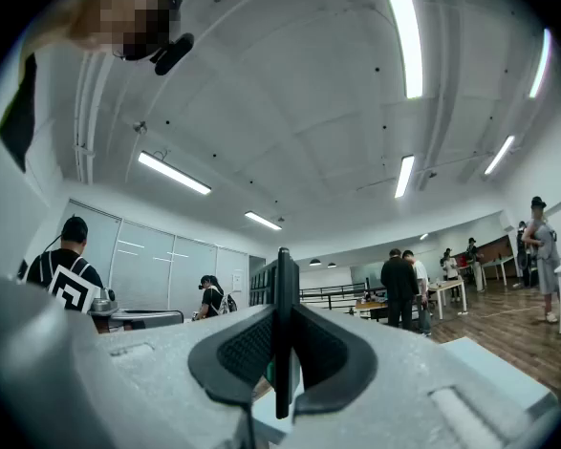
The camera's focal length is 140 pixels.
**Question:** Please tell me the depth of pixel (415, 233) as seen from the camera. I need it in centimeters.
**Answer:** 293 centimeters

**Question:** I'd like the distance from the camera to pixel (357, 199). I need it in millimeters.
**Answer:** 3982 millimeters

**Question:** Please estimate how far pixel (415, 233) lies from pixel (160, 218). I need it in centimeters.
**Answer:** 601 centimeters

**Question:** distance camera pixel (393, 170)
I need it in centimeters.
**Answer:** 282 centimeters

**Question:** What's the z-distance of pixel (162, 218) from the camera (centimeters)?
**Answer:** 252 centimeters

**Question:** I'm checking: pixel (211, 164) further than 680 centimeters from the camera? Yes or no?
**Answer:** no

